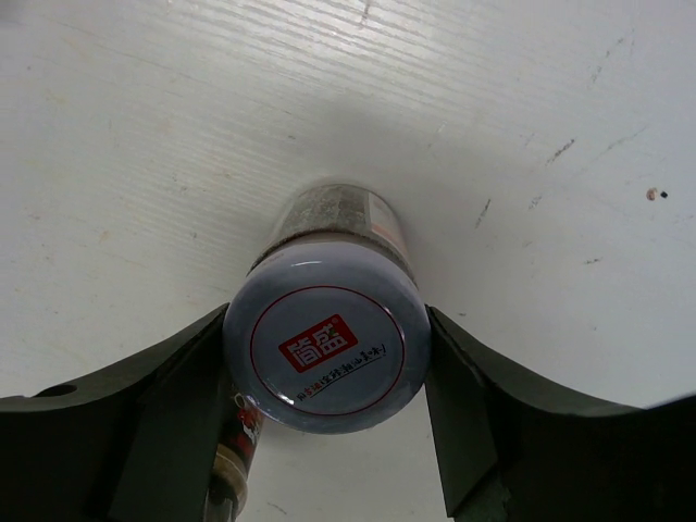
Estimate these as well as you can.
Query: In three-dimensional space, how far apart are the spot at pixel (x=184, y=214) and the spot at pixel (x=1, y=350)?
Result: 138 millimetres.
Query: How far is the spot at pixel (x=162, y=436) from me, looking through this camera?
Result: 85 millimetres.
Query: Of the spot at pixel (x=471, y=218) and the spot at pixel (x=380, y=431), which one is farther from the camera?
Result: The spot at pixel (x=380, y=431).
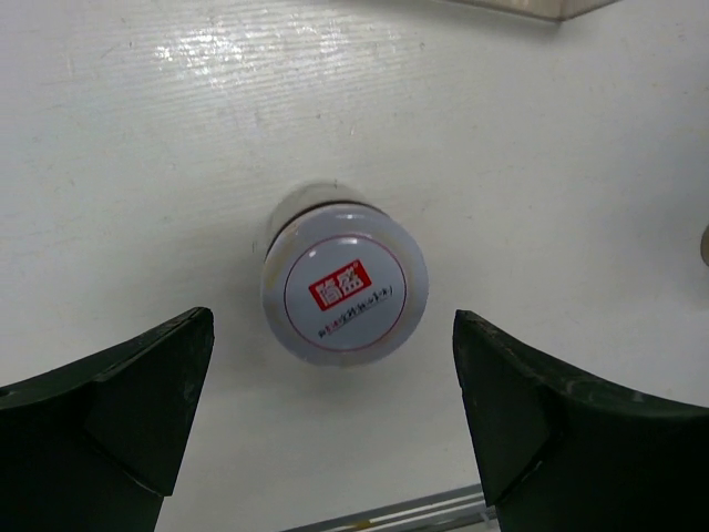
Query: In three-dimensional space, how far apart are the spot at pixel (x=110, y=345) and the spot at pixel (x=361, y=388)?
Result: 152 millimetres.
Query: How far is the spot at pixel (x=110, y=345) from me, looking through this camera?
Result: 247 millimetres.
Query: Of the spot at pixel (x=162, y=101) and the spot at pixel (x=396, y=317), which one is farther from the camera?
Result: The spot at pixel (x=162, y=101).
